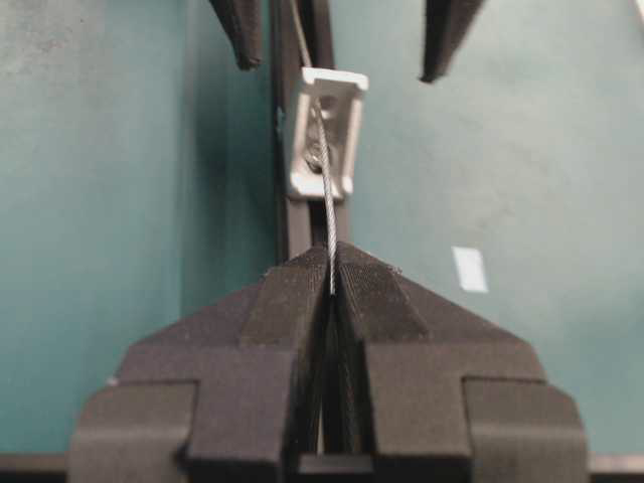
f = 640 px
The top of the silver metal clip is 6.4 centimeters above the work surface.
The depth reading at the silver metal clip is 19.0 centimeters.
